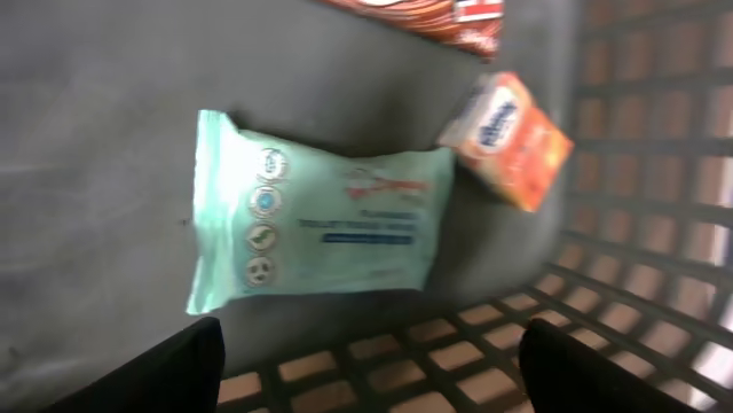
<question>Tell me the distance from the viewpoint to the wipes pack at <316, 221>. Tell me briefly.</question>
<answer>Estimated at 179 millimetres.</answer>
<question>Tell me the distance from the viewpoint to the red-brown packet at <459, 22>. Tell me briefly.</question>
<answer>Estimated at 193 millimetres.</answer>
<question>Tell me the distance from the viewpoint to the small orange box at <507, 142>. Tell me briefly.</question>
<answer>Estimated at 205 millimetres.</answer>
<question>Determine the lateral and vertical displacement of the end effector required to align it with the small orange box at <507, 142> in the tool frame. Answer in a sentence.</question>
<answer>You'd go 78 millimetres to the right and 14 millimetres up.</answer>
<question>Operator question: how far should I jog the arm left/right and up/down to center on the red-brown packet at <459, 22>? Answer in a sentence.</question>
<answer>Move 48 millimetres to the right and 74 millimetres up to align with the red-brown packet at <459, 22>.</answer>
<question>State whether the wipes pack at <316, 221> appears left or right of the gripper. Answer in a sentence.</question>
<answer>It's left for the wipes pack at <316, 221>.</answer>
